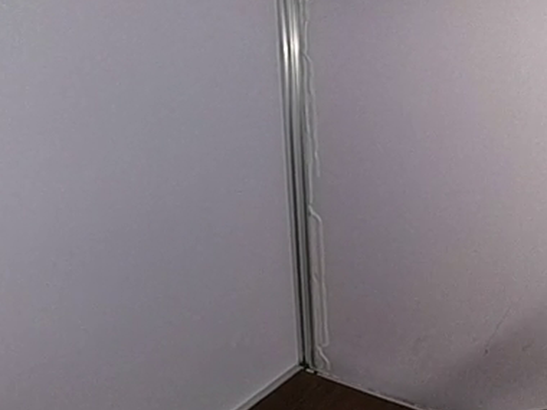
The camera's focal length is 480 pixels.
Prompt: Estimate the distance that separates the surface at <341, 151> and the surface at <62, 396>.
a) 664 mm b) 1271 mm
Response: a

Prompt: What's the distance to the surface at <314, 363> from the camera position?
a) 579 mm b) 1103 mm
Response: b

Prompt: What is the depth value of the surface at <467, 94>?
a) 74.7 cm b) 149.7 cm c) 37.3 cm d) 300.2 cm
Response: a

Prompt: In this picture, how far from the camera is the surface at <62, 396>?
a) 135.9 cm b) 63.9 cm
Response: b

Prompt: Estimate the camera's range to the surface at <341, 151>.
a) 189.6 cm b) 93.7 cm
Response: b

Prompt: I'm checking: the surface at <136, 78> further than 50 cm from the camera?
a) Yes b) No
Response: a

